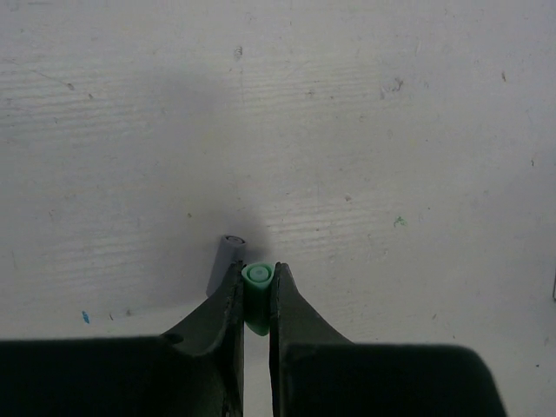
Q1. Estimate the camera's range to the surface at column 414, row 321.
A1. about 19.9cm

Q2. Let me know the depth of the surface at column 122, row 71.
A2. about 12.9cm

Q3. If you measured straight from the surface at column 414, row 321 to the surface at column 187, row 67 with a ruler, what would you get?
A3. about 18.1cm

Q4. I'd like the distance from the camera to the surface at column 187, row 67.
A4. about 13.4cm

